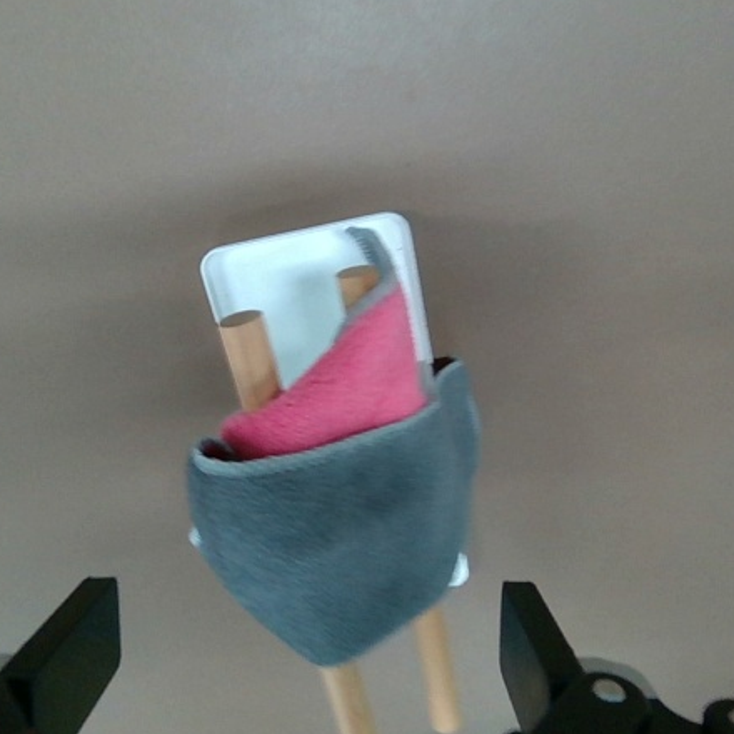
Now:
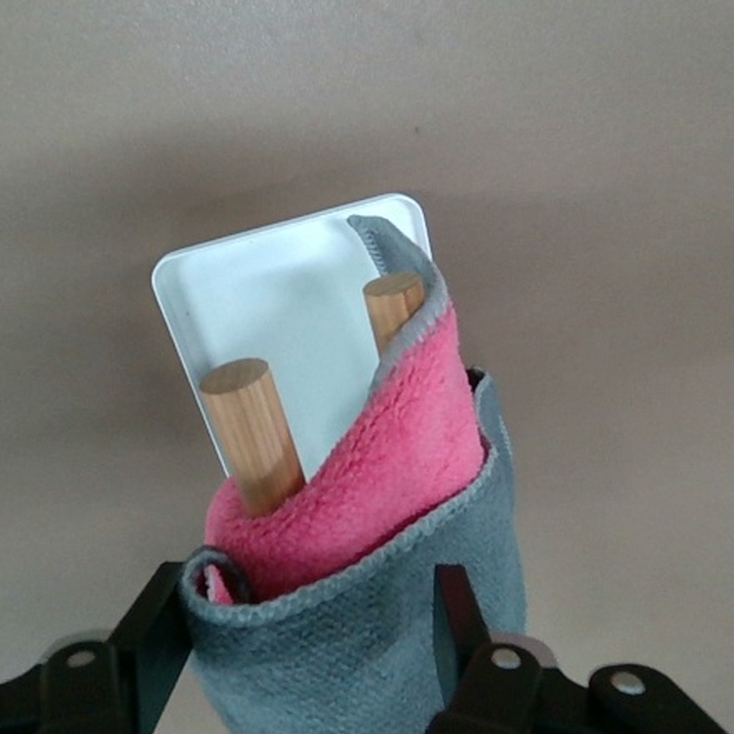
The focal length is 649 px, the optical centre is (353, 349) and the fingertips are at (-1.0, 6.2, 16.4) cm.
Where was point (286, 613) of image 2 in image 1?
[260, 472]
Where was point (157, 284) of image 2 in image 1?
[205, 270]
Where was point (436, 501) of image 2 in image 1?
[377, 423]
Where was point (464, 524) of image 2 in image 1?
[399, 445]
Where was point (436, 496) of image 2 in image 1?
[377, 419]
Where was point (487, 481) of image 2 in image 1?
[423, 420]
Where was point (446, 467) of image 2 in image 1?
[385, 400]
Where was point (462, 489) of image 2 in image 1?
[400, 420]
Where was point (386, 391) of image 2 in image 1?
[341, 339]
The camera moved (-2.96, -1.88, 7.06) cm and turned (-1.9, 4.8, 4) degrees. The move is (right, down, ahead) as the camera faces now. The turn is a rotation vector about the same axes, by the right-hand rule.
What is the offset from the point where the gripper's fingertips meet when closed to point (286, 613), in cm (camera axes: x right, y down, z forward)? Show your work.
In image 1: (260, 472)
Lens distortion: small
Corrected for the turn = (260, 472) rotated by (1.9, -4.8, -4) degrees = (213, 460)
Parallax in y = 460 - 613 = -153 px
Pixels from centre = 460 - 349 = 111 px
Depth = (focal length × move down - pixels from centre × move ahead) / parallax = (649 × (-1.88) - 111 × 7.06) / (-153) = (-1220.12 - 783.66) / (-153) = -2003.78 / (-153) = 13.1 cm
Right of the camera = (x - centre x) × depth / focal length = (286 - 353) × 13.1 / 649 = -1.4 cm
Down from the camera = (y - centre y) × depth / focal length = (613 - 349) × 13.1 / 649 = 5.3 cm
From the fingertips = (right, down, depth) - fingertips = (-1.4, 5.3, 13.1) - (-1.0, 6.2, 16.4) = (-0.4, -0.9, -3.3) cm
If I closed now, would that point be between the fingertips? maybe
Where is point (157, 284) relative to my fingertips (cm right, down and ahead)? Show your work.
In image 1: (205, 270)
Lens distortion: small
Corrected for the turn = (205, 270) rotated by (1.9, -4.8, -4) degrees = (140, 259)
Parallax in y = 259 - 284 = -25 px
Pixels from centre = 259 - 349 = -90 px
Depth = (focal length × move down - pixels from centre × move ahead) / parallax = (649 × (-1.88) - (-90) × 7.06) / (-25) = (-1220.12 - (-635.4)) / (-25) = -584.72 / (-25) = 23.4 cm
Right of the camera = (x - centre x) × depth / focal length = (157 - 353) × 23.4 / 649 = -7.1 cm
Down from the camera = (y - centre y) × depth / focal length = (284 - 349) × 23.4 / 649 = -2.3 cm
From the fingertips = (right, down, depth) - fingertips = (-7.1, -2.3, 23.4) - (-1.0, 6.2, 16.4) = (-6.1, -8.5, 7.0) cm
If I closed now, would that point be between the fingertips? no
